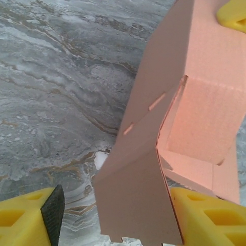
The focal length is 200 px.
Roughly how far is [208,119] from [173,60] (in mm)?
46

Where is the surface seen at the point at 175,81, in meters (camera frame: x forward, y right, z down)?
(0.115, 0.030, -0.023)

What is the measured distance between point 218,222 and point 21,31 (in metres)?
0.274

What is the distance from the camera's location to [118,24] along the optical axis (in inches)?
13.36

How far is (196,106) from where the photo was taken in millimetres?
116

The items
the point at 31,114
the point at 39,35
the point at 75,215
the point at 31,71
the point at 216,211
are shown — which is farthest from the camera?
the point at 39,35

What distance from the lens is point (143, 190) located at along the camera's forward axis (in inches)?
3.57

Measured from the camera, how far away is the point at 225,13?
0.139m

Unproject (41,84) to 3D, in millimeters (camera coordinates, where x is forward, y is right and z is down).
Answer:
(214, -89, -42)

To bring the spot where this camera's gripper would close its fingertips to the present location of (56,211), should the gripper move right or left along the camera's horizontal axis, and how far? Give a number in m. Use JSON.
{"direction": "left", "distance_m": 0.024}

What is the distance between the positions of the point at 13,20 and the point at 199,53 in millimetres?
237

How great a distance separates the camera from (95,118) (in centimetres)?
22.3

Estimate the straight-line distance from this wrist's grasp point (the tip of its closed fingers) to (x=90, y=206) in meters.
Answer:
0.093

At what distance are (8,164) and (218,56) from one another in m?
0.173

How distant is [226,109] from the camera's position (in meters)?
0.113

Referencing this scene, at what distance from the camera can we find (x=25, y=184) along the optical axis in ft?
0.525

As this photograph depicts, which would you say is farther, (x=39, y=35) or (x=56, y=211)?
(x=39, y=35)

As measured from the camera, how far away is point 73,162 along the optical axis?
18.7 centimetres

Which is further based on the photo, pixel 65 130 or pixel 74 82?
pixel 74 82

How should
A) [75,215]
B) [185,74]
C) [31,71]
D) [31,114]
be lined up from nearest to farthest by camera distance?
1. [185,74]
2. [75,215]
3. [31,114]
4. [31,71]

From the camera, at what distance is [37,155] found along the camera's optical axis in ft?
0.576

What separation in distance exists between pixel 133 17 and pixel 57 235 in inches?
15.02

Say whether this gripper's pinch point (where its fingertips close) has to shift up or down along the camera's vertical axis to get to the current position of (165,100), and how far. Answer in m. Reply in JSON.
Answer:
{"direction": "up", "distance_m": 0.048}

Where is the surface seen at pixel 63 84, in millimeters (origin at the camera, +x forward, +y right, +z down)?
(227, -69, -44)

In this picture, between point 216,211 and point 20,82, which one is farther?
point 20,82

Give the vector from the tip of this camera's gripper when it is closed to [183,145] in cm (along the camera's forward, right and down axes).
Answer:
(3.9, 4.3, -2.0)
